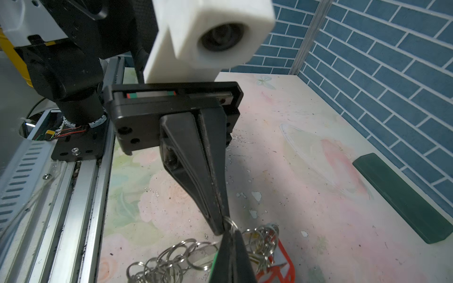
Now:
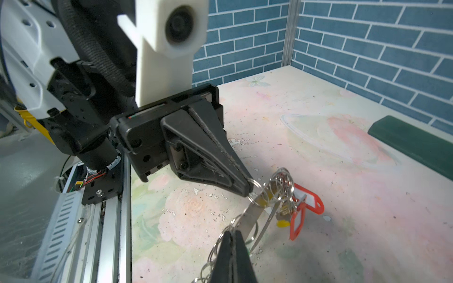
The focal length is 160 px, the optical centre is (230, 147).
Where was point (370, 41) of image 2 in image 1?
[375, 80]
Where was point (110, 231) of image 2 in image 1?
[81, 197]
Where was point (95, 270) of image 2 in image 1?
[57, 236]
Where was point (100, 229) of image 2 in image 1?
[69, 191]
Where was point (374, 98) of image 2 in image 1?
[362, 133]
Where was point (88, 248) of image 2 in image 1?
[51, 210]
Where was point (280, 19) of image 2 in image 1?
[301, 27]
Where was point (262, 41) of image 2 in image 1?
[278, 42]
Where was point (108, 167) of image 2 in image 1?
[90, 124]
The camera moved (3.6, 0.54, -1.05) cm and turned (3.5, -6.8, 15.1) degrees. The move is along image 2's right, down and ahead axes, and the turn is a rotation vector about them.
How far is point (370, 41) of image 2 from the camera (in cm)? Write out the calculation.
In image 1: (375, 80)
Lens distortion: small, but non-square pixels can throw off triangulation
Depth ≈ 48.6 cm
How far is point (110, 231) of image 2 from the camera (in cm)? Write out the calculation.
In image 1: (81, 197)
Lens distortion: small, but non-square pixels can throw off triangulation
Depth ≈ 27.7 cm
